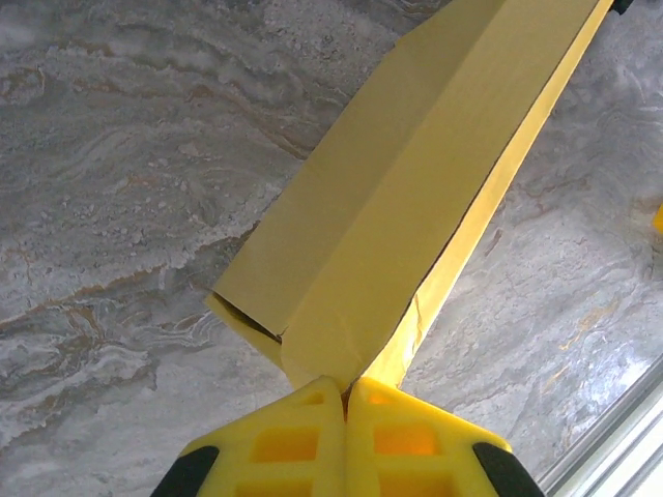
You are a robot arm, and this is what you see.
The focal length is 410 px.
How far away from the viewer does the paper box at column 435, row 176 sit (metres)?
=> 0.110
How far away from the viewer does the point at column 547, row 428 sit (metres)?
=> 0.336
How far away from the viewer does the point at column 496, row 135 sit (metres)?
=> 0.109
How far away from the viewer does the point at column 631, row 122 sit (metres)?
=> 0.349
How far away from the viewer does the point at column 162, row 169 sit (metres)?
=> 0.227
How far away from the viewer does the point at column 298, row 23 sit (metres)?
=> 0.248
